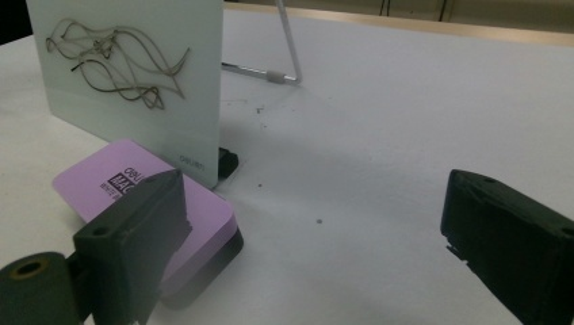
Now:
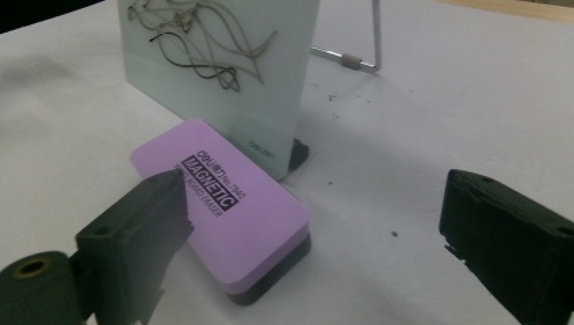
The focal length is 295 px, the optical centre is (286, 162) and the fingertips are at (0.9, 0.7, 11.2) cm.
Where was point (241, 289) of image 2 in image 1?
[169, 290]
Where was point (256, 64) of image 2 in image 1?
[176, 81]
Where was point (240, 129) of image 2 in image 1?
[168, 145]
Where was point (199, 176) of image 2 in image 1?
[126, 191]
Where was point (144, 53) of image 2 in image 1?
[66, 83]
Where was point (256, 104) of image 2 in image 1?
[181, 119]
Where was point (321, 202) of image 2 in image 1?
[252, 203]
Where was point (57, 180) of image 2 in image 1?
out of view
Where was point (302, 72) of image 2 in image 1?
[217, 83]
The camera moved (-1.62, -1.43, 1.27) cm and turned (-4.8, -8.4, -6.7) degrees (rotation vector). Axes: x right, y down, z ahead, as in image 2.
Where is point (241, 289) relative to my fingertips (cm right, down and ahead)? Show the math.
Match in image 1: (169, 290)
Lens distortion: small
Corrected for the turn = (169, 290) rotated by (4.8, 8.4, 6.7) degrees = (208, 246)
Parallax in y = 246 − 289 = -43 px
Pixels from centre = 246 − 162 = 84 px
Depth = (focal length × move down − pixels from centre × move ahead) ÷ parallax = (295 × (-1.43) − 84 × 1.27) ÷ (-43) = (-421.85 − 106.68) ÷ (-43) = -528.53 ÷ (-43) = 12.3 cm
Right of the camera = (x − centre x) × depth ÷ focal length = (241 − 286) × 12.3 ÷ 295 = -1.9 cm
Down from the camera = (y − centre y) × depth ÷ focal length = (289 − 162) × 12.3 ÷ 295 = 5.3 cm
From the fingertips = (right, down, depth) − fingertips = (-1.9, 5.3, 12.3) − (0.9, 0.7, 11.2) = (-2.8, 4.6, 1.1) cm
Between the fingers? no
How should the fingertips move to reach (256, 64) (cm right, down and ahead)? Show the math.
Match in image 1: (176, 81)
Lens distortion: small
Corrected for the turn = (176, 81) rotated by (4.8, 8.4, 6.7) degrees = (232, 48)
Parallax in x = 232 − 256 = -24 px
Pixels from centre = 232 − 286 = -54 px
Depth = (focal length × move right − pixels from centre × move ahead) ÷ parallax = (295 × (-1.62) − (-54) × 1.27) ÷ (-24) = (-477.9 − (-68.58)) ÷ (-24) = -409.32 ÷ (-24) = 17.1 cm
Right of the camera = (x − centre x) × depth ÷ focal length = (256 − 286) × 17.1 ÷ 295 = -1.7 cm
Down from the camera = (y − centre y) × depth ÷ focal length = (64 − 162) × 17.1 ÷ 295 = -5.7 cm
From the fingertips = (right, down, depth) − fingertips = (-1.7, -5.7, 17.1) − (0.9, 0.7, 11.2) = (-2.6, -6.4, 5.9) cm
Between the fingers? no
